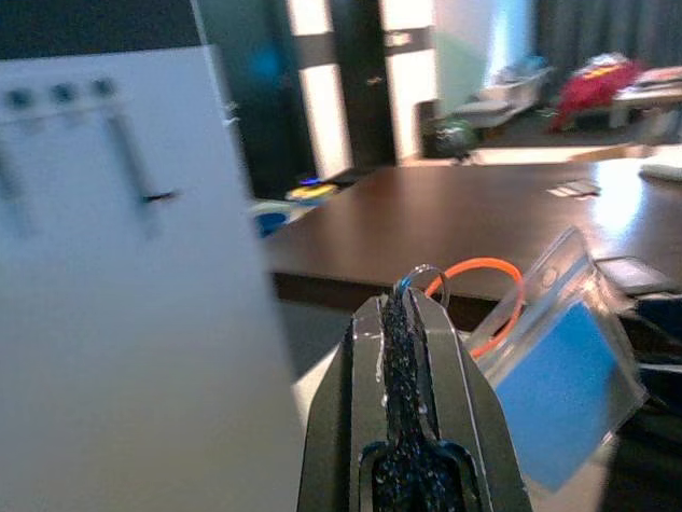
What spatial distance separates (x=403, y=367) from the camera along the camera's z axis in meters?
0.078

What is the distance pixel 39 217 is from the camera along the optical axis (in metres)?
0.377

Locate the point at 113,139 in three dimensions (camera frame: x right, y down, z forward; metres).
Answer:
(-0.214, -0.110, 0.413)

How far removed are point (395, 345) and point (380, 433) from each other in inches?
0.74

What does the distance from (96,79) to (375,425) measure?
0.440 metres

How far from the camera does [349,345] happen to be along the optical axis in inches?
3.40

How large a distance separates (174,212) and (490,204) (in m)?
0.621

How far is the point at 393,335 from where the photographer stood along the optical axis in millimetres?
86

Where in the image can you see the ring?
(483, 302)

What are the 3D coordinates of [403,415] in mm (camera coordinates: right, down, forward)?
(10, 26, 70)

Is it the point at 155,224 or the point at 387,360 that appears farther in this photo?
the point at 155,224

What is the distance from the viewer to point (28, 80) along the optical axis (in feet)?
1.177

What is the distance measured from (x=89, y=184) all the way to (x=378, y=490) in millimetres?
426

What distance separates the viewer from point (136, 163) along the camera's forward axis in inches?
17.02

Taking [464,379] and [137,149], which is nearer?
[464,379]

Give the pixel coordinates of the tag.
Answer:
[561, 391]

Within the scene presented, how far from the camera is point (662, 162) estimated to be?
2.885 feet

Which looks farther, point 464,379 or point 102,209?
point 102,209

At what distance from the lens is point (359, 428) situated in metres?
0.069
